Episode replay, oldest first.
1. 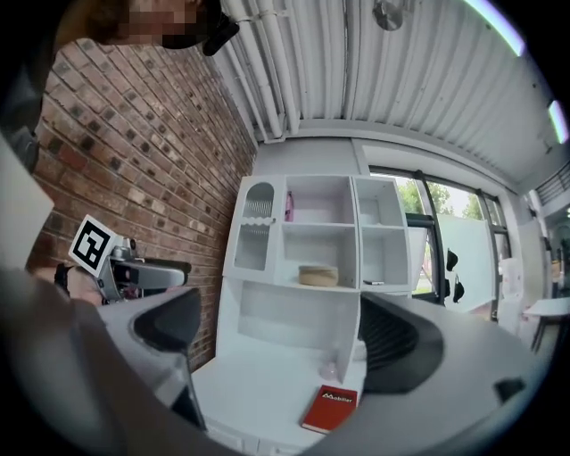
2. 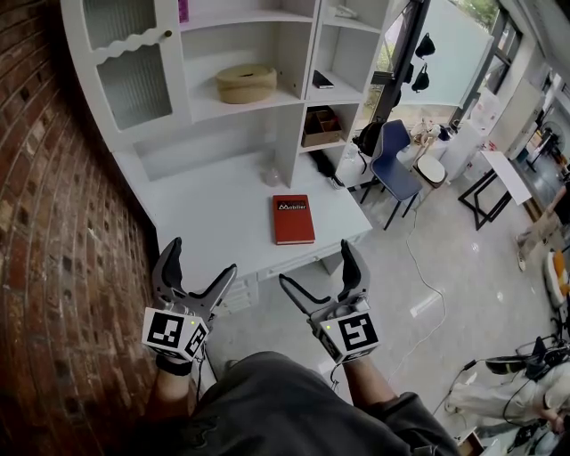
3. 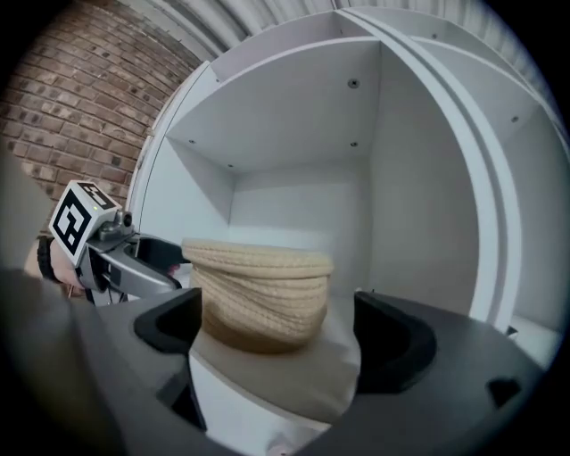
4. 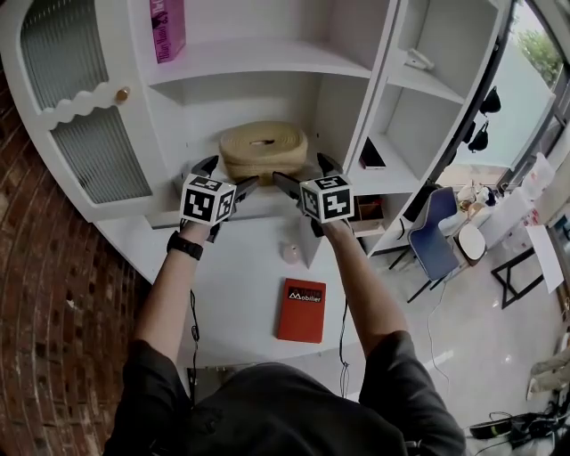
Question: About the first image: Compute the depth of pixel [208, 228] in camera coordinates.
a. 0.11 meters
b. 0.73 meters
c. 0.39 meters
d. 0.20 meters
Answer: b

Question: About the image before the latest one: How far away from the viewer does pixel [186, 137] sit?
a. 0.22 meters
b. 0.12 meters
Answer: a

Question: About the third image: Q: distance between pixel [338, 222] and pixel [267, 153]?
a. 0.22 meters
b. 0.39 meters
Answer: a

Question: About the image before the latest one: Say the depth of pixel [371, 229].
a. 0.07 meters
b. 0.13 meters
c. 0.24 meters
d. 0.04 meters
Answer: c

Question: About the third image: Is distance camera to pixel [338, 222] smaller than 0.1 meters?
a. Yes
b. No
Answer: b

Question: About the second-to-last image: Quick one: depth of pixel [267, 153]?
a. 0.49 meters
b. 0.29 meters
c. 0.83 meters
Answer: b

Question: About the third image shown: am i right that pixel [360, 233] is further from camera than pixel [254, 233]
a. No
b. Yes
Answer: a

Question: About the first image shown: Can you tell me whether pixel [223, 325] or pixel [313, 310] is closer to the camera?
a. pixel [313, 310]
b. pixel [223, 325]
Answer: b

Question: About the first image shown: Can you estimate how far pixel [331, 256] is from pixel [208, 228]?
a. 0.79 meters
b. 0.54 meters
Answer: a

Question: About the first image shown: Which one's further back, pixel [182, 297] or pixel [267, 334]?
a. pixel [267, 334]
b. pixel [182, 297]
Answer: a

